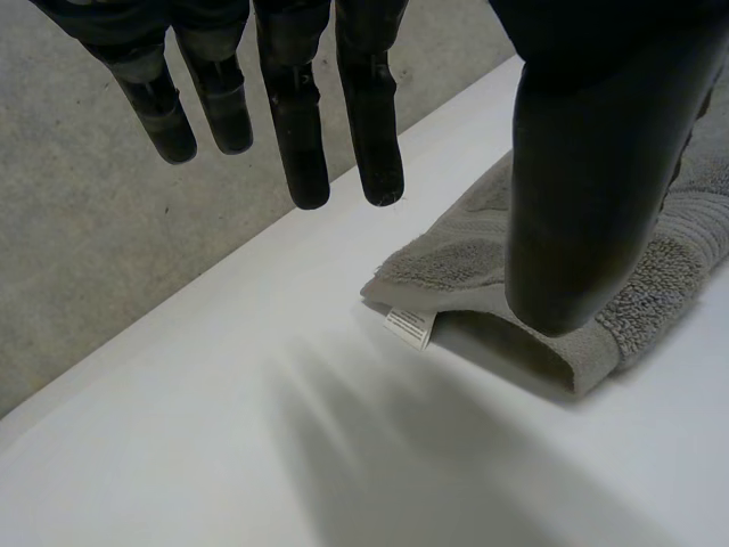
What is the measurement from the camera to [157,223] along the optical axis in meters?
0.61

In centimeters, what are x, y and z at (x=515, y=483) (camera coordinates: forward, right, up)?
(15.9, 5.3, -7.4)

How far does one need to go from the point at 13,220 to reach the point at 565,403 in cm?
63.8

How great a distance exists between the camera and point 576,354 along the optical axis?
0.18 meters

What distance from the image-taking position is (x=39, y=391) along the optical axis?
592 millimetres

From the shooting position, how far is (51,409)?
1.574ft

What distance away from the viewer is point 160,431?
30.3 centimetres

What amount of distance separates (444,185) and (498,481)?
30.7cm

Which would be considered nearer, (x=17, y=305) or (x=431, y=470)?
(x=431, y=470)

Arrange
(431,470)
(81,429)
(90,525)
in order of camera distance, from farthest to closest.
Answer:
(81,429) > (90,525) > (431,470)

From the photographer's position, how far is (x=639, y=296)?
0.19 metres

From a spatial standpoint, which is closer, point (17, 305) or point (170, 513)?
point (170, 513)

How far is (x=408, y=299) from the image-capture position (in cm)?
27.3

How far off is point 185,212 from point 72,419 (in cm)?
31.4

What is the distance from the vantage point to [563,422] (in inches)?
6.69

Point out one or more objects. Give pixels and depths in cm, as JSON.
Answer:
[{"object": "small white label", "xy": [408, 325], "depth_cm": 26.0}]

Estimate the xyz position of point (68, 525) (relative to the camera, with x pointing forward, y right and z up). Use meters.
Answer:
(0.271, -0.182, -0.152)

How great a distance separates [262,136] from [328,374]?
479 millimetres
